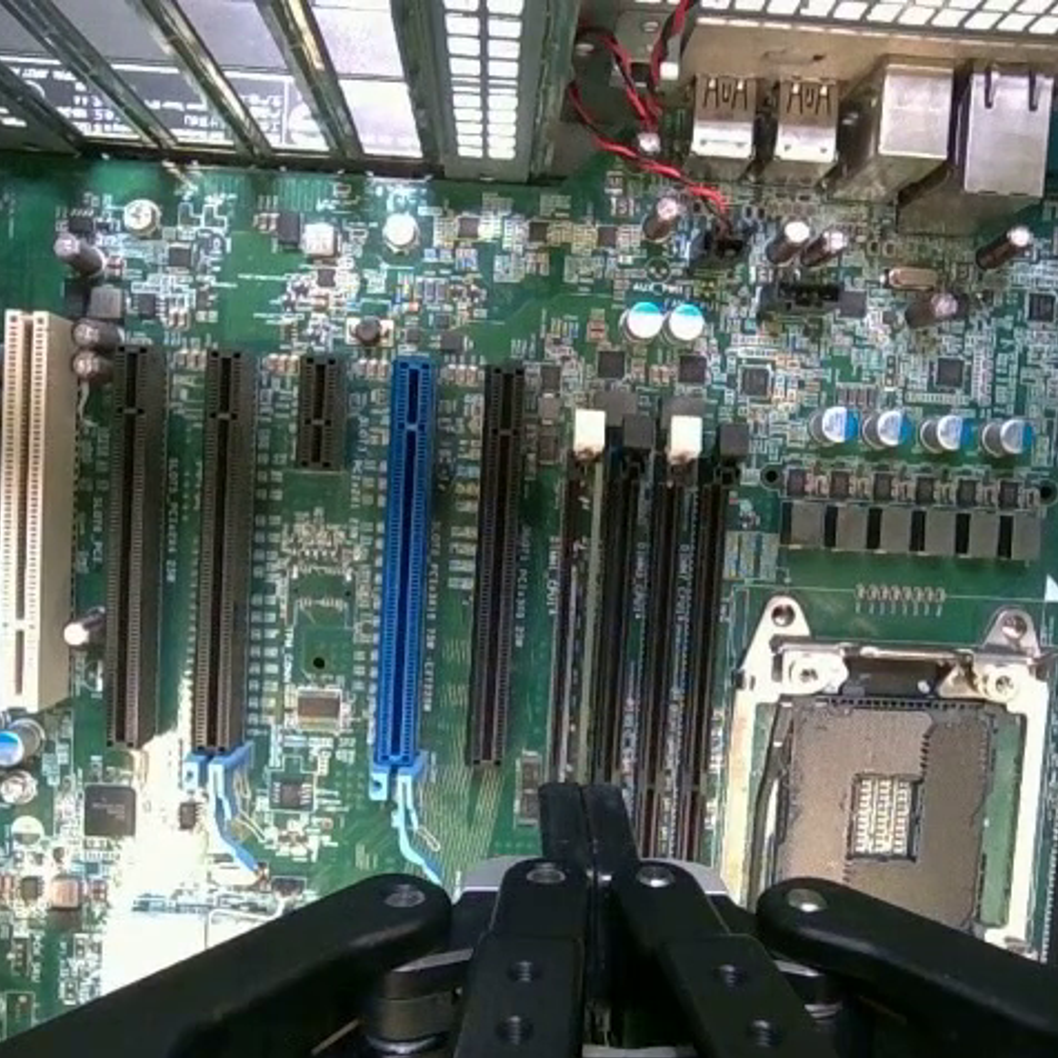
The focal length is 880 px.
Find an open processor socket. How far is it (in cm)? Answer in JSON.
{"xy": [896, 790], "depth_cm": 20.7}
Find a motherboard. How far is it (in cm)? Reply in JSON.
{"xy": [338, 645], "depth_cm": 20.4}
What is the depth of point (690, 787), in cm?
20.6
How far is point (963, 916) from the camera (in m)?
0.21
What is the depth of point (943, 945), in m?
0.09
